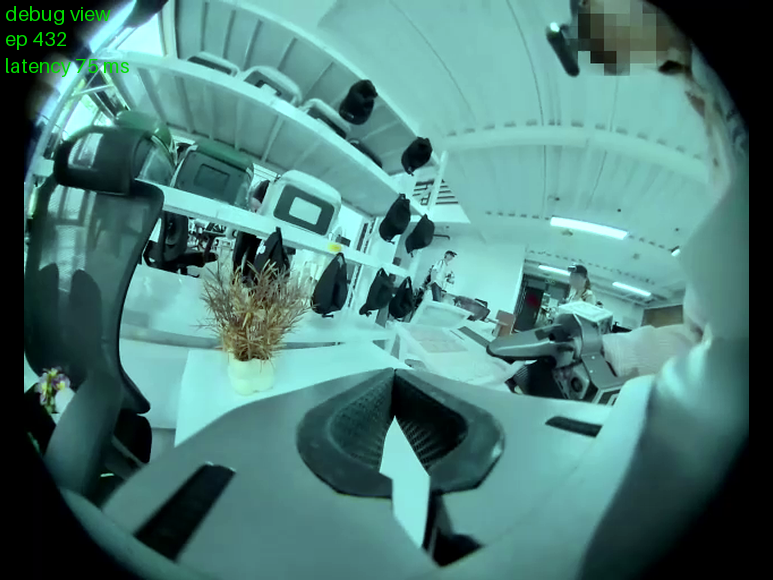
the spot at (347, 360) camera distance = 54.1 centimetres
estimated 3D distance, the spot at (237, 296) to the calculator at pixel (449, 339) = 34.1 centimetres
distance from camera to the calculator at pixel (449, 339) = 22.6 centimetres
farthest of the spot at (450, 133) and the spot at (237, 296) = the spot at (450, 133)
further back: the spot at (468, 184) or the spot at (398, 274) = the spot at (468, 184)
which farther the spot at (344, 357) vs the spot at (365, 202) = the spot at (365, 202)
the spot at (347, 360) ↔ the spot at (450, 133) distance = 262.5 centimetres
